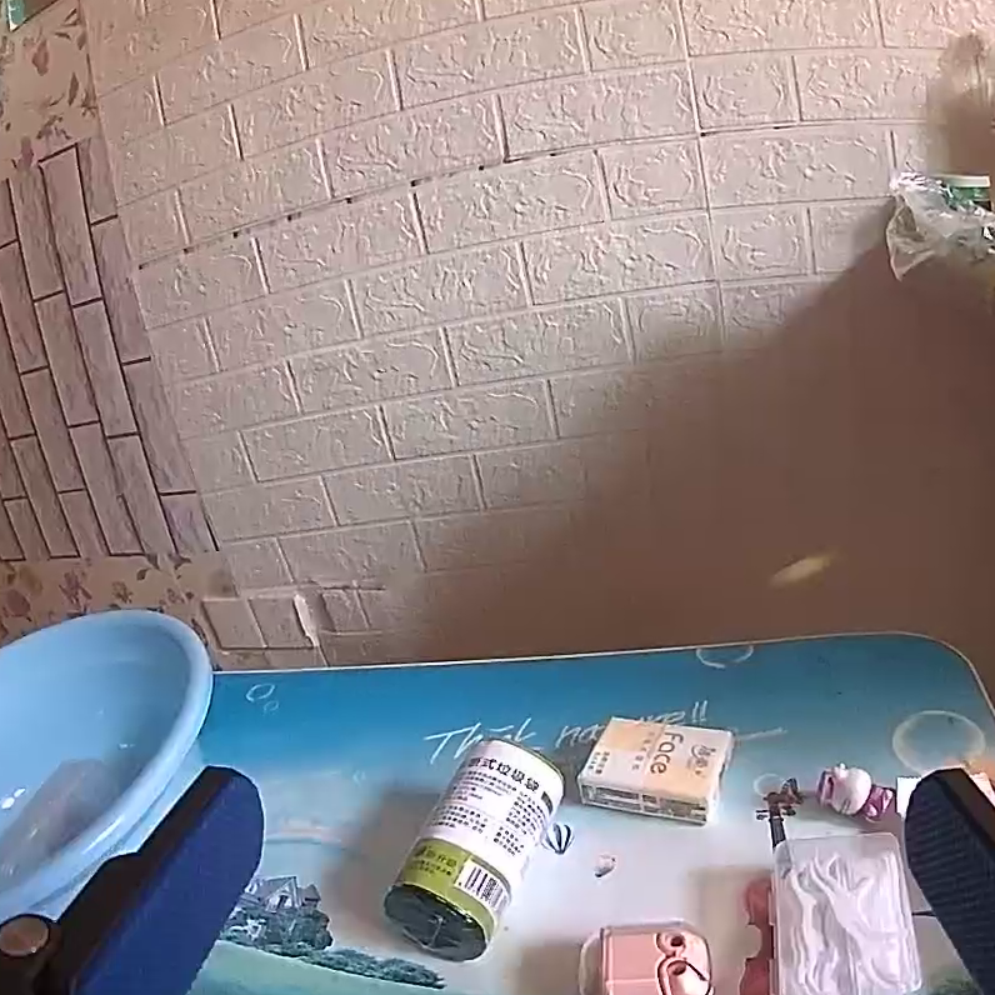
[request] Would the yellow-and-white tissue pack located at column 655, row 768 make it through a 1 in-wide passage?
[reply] no
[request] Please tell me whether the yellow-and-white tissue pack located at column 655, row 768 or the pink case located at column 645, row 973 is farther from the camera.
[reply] the yellow-and-white tissue pack
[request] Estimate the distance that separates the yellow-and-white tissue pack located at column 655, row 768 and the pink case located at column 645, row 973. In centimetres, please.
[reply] ~11 cm
